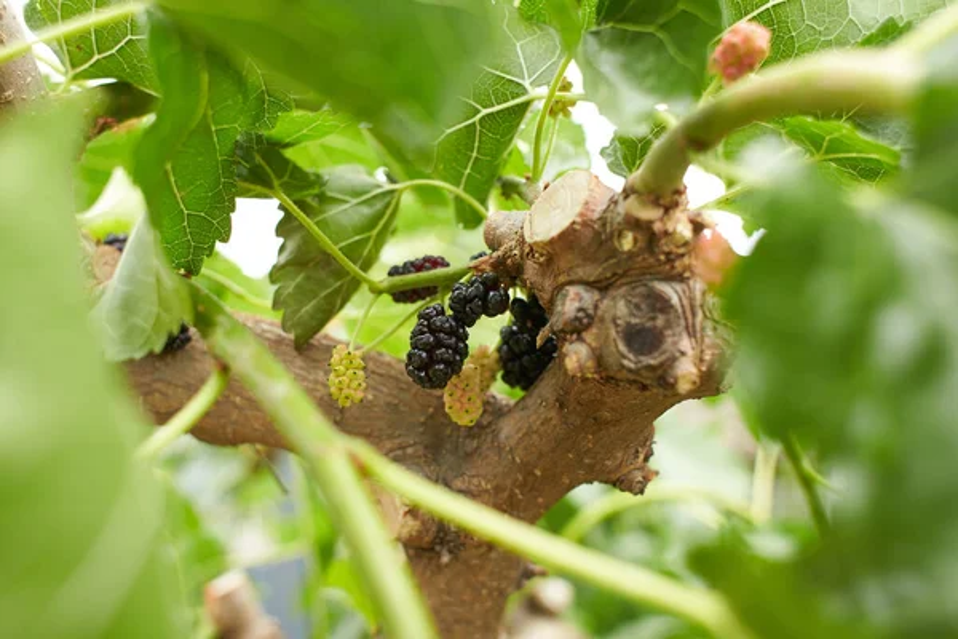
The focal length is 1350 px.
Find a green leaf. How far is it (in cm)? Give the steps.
Pixel: (198, 141)
Edge pixels: (186, 269), (201, 48)
Apparent span = √((201 − 186)² + (269 − 48)²) = 222 px
Physical span ≈ 5.4 cm
Depth = focal length × physical span ÷ apparent span = 1350 × 5.4 ÷ 222 = 32.8 cm
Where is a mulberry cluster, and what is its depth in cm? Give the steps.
Pixel: (524, 344)
Edge pixels: (522, 388), (530, 297)
Apparent span = √((530 − 522)² + (388 − 297)²) = 91 px
Physical span ≈ 2.6 cm
Depth = focal length × physical span ÷ apparent span = 1350 × 2.6 ÷ 91 = 38.6 cm
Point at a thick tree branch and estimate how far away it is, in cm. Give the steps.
Pixel: (535, 436)
Edge pixels: (209, 441), (703, 297)
Apparent span = √((703 − 209)² + (441 − 297)²) = 515 px
Physical span ≈ 13.6 cm
Depth = focal length × physical span ÷ apparent span = 1350 × 13.6 ÷ 515 = 35.7 cm
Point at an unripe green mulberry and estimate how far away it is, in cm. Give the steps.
Pixel: (471, 387)
Edge pixels: (455, 422), (489, 349)
Apparent span = √((489 − 455)² + (422 − 349)²) = 81 px
Physical span ≈ 2.3 cm
Depth = focal length × physical span ÷ apparent span = 1350 × 2.3 ÷ 81 = 38.3 cm
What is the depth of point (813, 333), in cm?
22.4
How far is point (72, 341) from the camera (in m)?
0.221
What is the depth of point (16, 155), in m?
0.232
